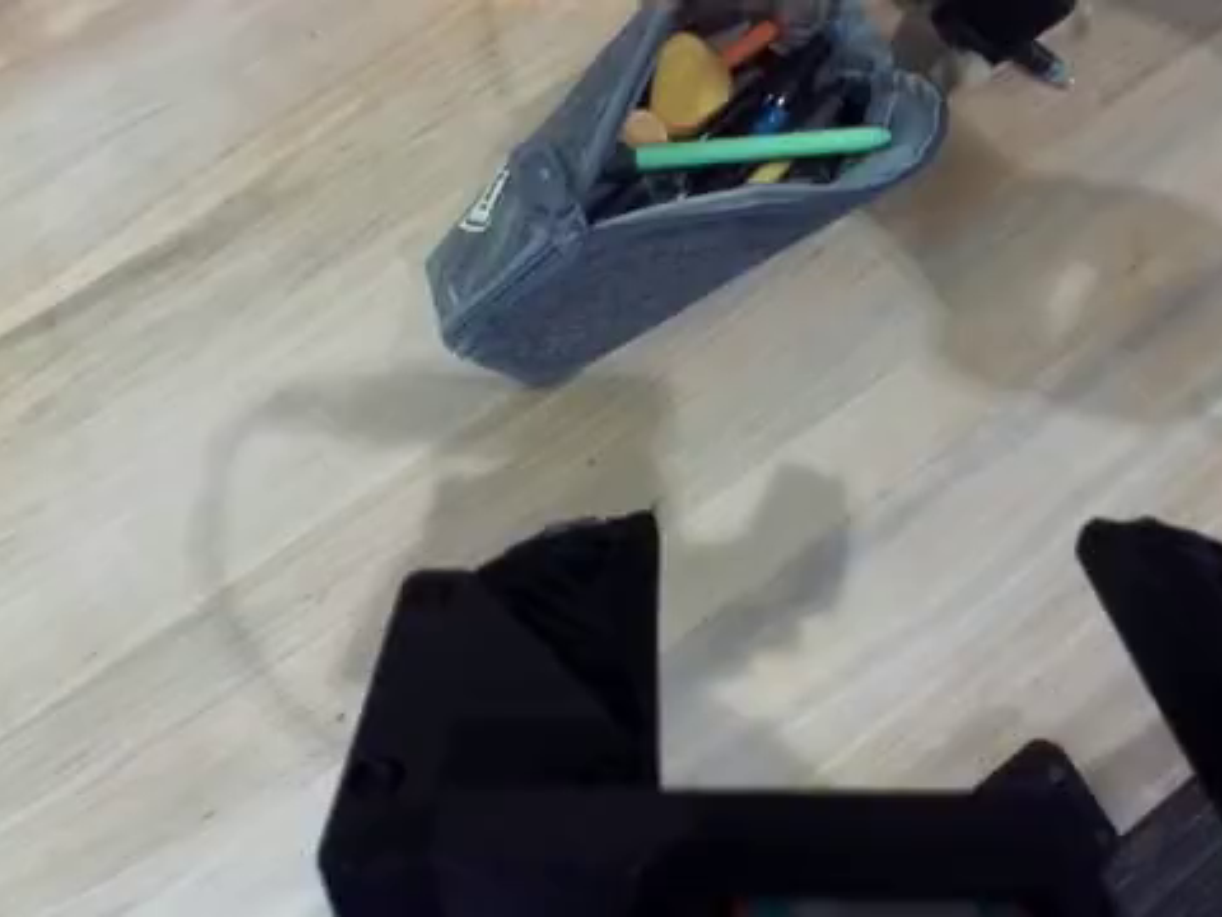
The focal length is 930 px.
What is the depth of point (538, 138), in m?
0.367
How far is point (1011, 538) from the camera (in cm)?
46.5
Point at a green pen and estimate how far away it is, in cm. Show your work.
Position in the image: (765, 146)
Endpoints: (634, 160), (890, 137)
Apparent size = sqrt((890 - 634)^2 + (160 - 137)^2) = 257 px
Real size: about 11.1 cm
Distance from the camera = focal length * real size / apparent size = 930 * 11.1 / 257 = 40.2 cm
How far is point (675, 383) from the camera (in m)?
0.435
